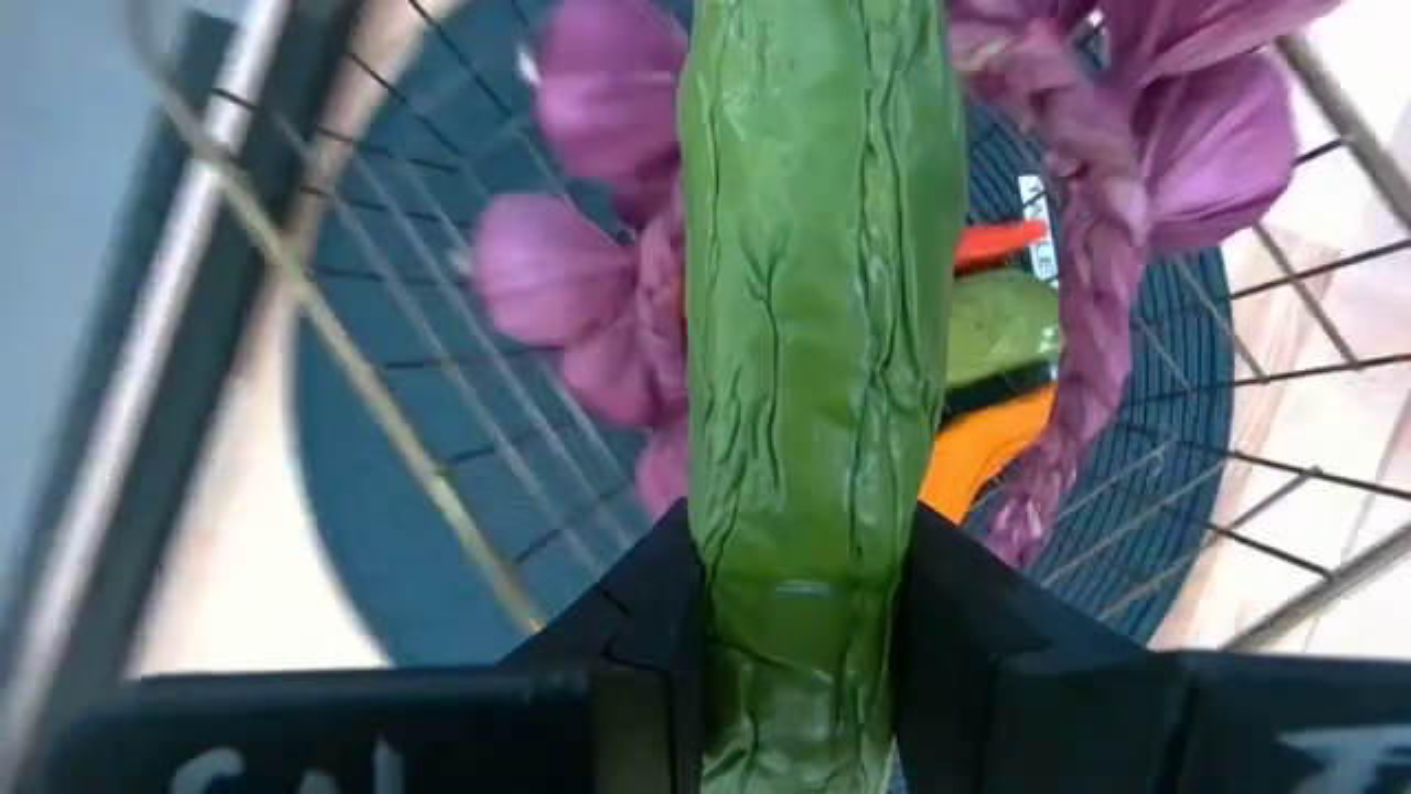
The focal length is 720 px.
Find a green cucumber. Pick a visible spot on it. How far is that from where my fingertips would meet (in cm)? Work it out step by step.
Where the fingertips would meet: pixel (778, 528), depth ≈ 11.0 cm
Green cucumber: pixel (805, 331), depth ≈ 7.9 cm
Ahead = object depth - fingertip depth = 7.9 - 11.0 = -3.1 cm
Right of the fingertips ≈ 0.0 cm
Down from the fingertips ≈ -2.7 cm
Distance = √(ahead² + right² + down²) = √((-3.1)² + 0.0² + (-2.7)²) = 4.1 cm
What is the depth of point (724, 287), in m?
0.08
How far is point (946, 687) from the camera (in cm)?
6.9
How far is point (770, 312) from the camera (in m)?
0.08
